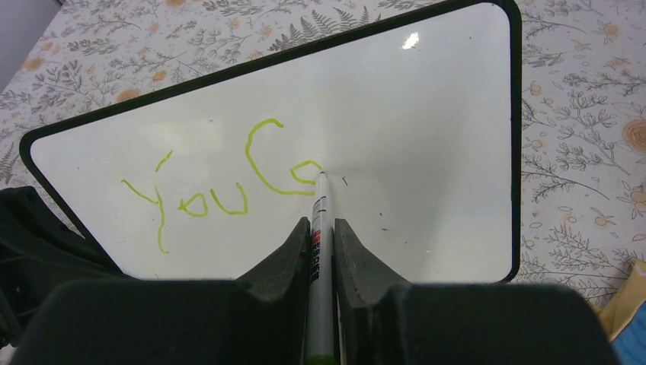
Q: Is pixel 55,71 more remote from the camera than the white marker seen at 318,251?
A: yes
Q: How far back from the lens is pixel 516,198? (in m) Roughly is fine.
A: 0.21 m, roughly.
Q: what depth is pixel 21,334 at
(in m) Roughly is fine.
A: 0.22 m from the camera.
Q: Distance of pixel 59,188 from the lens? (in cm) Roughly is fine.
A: Estimated at 22 cm.
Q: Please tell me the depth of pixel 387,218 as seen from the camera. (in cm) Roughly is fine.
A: About 23 cm.
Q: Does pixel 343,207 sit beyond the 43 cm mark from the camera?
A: no
